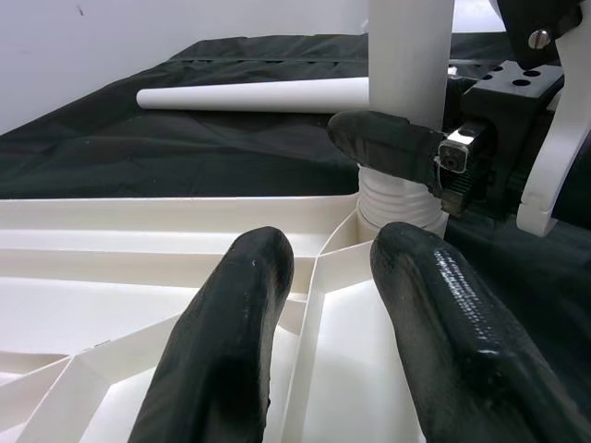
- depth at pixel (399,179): 176 mm
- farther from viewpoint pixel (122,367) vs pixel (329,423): pixel (122,367)
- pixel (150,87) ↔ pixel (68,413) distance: 436 mm
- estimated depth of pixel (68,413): 154 mm
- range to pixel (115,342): 162 mm
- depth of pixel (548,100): 134 mm
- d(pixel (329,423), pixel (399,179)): 108 mm
